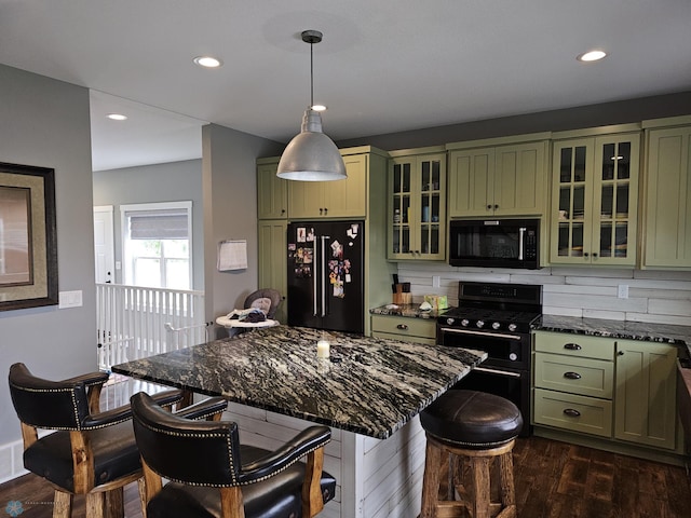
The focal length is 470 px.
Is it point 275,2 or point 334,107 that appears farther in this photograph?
point 334,107

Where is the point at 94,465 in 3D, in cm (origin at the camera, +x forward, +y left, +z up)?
(169, 91, -75)

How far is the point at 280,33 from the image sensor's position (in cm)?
243

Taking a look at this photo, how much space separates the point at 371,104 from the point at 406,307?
1857mm

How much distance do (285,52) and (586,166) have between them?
93.4 inches

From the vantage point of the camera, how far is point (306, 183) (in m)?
4.47

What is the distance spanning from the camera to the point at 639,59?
109 inches

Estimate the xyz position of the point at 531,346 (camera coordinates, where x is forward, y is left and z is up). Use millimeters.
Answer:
(3486, -1396, -659)

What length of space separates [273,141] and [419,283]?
214cm

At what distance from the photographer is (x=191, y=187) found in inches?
248

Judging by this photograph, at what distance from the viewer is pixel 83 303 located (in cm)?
334

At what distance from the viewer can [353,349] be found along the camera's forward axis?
2.52 metres

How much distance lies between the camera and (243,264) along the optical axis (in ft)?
14.8

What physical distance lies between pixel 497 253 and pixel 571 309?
774 millimetres

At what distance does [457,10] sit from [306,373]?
5.99 feet

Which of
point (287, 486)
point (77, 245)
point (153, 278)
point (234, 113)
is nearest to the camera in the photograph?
point (287, 486)

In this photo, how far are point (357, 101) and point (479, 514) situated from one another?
113 inches

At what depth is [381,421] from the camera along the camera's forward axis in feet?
5.03

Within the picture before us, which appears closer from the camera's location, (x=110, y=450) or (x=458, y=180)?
(x=110, y=450)

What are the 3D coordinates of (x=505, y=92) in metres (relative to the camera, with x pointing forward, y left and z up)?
(3.37, -1.16, 1.21)

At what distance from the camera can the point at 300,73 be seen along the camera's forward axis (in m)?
3.01

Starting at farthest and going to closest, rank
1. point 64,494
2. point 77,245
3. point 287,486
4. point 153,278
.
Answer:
point 153,278, point 77,245, point 64,494, point 287,486

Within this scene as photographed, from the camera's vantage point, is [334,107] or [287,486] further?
[334,107]
